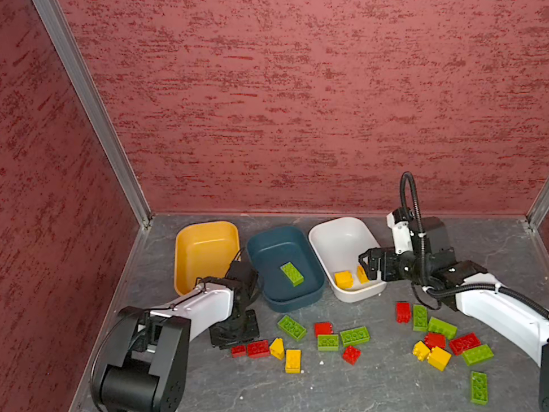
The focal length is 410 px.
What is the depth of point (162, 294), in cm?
106.2
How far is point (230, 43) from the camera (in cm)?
87.1
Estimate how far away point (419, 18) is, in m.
0.833
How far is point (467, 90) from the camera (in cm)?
95.9
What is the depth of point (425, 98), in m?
0.973
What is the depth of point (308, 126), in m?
1.032
